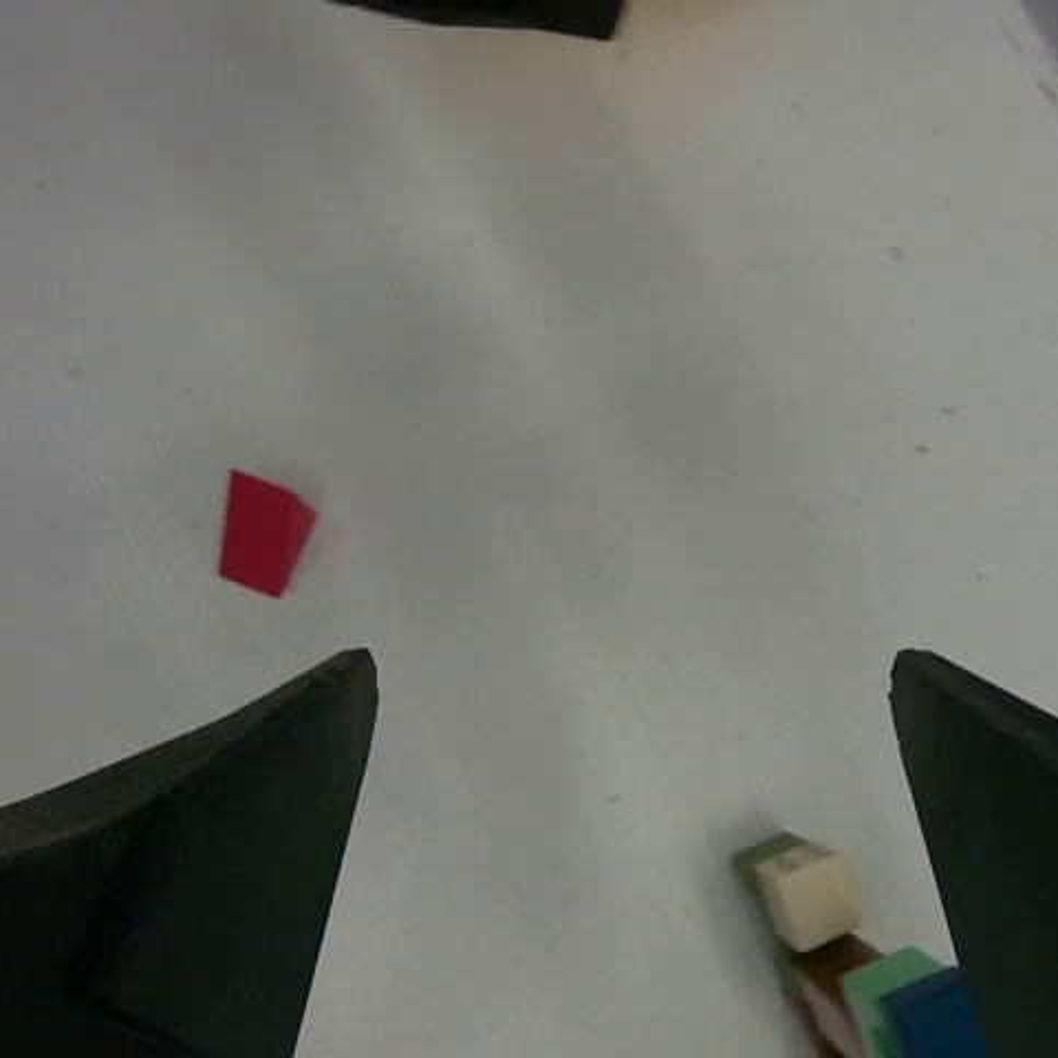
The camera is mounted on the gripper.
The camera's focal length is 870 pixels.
What's the red block at pixel (267, 519)'s width in cm? Leave out the unit.
=> 3.3
Straight-line distance, the blue block at pixel (929, 1012) to the green block at pixel (904, 968) in cm? Leave out the unit.
=> 3.0
Estimate depth: the red block at pixel (267, 519). [cm] Leave out the unit.
=> 37.0
